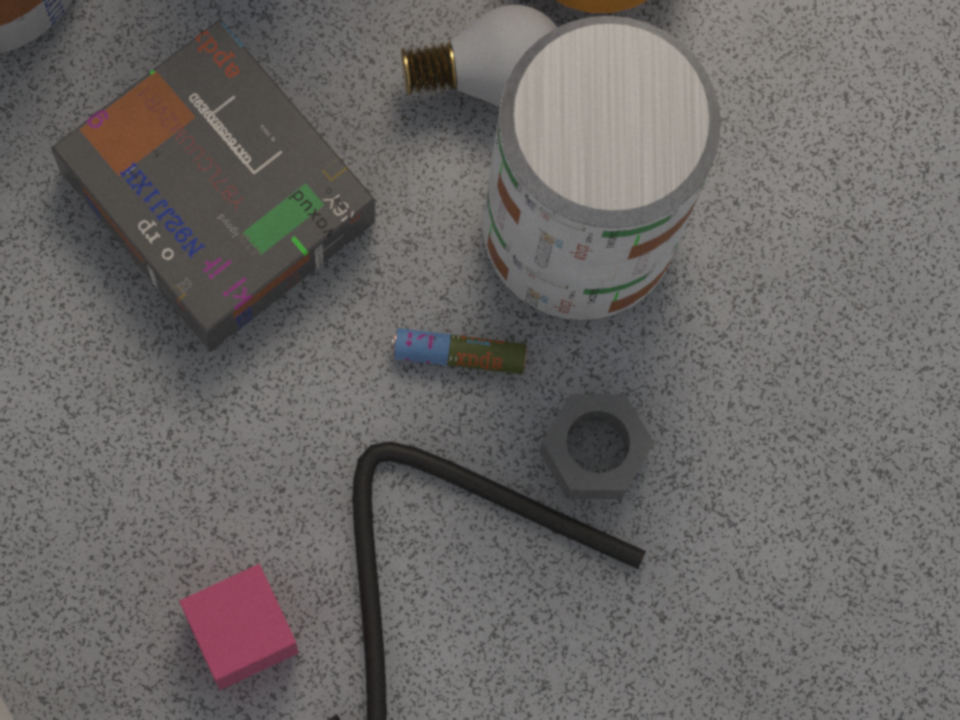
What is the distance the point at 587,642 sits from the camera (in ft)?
2.85

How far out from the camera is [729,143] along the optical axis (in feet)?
2.99

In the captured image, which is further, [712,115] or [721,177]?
[721,177]

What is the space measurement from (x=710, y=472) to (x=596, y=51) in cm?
16.7

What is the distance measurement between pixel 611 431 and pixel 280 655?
0.442ft

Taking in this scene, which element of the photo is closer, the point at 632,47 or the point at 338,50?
the point at 632,47

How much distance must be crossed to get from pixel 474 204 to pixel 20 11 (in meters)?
0.17

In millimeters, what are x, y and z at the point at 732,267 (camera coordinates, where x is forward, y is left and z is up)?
(901, -86, 32)

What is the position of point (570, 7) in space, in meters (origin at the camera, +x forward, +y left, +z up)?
(0.900, -0.031, 0.120)

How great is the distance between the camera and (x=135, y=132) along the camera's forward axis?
873mm

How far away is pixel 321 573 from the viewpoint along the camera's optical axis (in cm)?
87.2

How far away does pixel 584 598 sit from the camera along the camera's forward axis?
0.87m

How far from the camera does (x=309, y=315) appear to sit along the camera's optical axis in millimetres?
891

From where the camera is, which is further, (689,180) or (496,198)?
(496,198)

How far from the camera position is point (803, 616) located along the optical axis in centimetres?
87.5

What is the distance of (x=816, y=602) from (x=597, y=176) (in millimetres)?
183

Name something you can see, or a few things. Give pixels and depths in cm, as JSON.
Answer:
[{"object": "battery", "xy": [459, 351], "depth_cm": 88.0}, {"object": "can", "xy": [597, 165], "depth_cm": 78.0}]

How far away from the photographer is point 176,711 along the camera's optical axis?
33.83 inches
